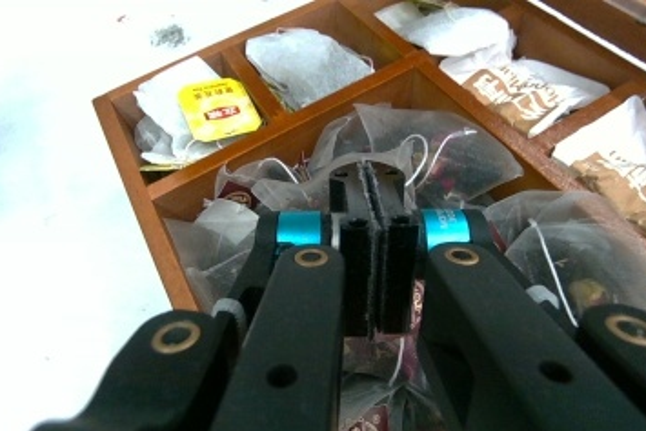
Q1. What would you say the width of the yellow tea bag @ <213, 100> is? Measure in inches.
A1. The estimated width of the yellow tea bag @ <213, 100> is 1.1 in.

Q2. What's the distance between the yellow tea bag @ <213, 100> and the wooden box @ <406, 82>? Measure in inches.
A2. The vector from the yellow tea bag @ <213, 100> to the wooden box @ <406, 82> has a length of 3.2 in.

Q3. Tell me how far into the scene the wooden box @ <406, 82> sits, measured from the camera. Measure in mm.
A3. In this image, the depth of the wooden box @ <406, 82> is roughly 167 mm.

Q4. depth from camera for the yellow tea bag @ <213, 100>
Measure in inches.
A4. The yellow tea bag @ <213, 100> appears at a camera distance of 6.5 in.

